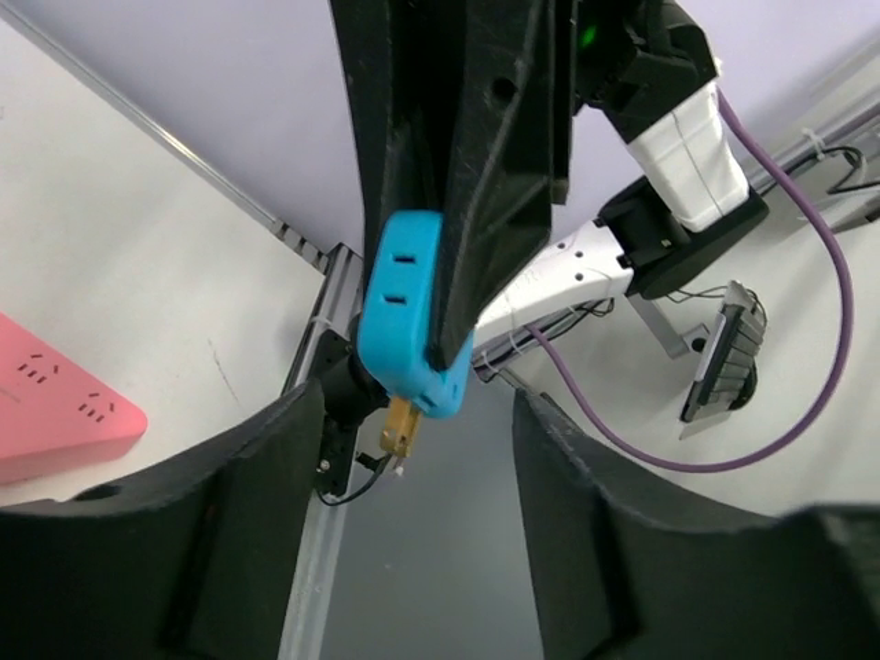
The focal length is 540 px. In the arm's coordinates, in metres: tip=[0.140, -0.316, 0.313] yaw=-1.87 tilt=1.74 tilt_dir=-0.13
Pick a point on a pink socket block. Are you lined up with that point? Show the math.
Pink socket block: at (65, 420)
Spot straight below the gripper: (416, 397)
Gap right in the picture ≈ -0.067 m
Gap up in the picture ≈ 0.123 m (measured parallel to the ground, though from here the point appears below the landing spot)
Picture right, in the arm's axes = (cos(yaw), sin(yaw)) = (cos(-1.87), sin(-1.87)) = (-0.295, -0.956)
Picture up, in the arm's axes = (-sin(yaw), cos(yaw)) = (0.956, -0.295)
Move = gap right × picture right + gap up × picture up = -0.067 × (-0.295, -0.956) + 0.123 × (0.956, -0.295) = (0.137, 0.028) m
New position = tip + move = (0.140, -0.316) + (0.137, 0.028) = (0.277, -0.288) m
Distance to move = √(0.137² + 0.028²) = 0.140 m
Lined up (within 0.02 m)? 0.140 ≥ 0.02, so no
